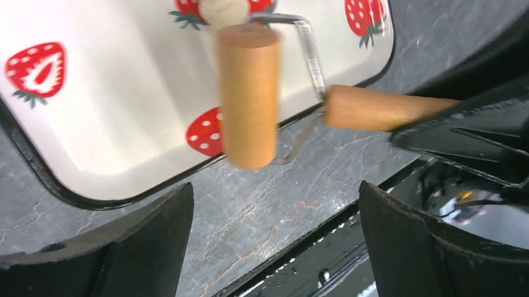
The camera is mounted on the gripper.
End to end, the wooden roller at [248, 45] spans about 10cm.
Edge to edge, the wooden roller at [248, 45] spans 4cm.
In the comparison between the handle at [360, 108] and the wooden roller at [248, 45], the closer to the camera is the wooden roller.
